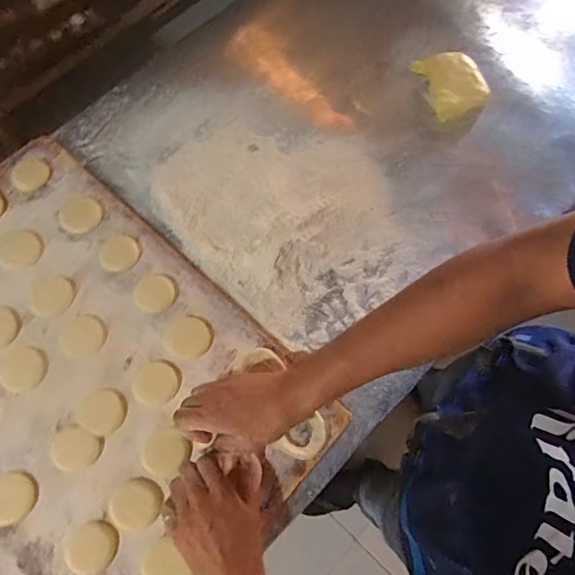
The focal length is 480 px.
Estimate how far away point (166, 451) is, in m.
0.584
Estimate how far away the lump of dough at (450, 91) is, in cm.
77.0
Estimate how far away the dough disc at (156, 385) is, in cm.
61.0
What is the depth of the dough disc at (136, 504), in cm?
57.1
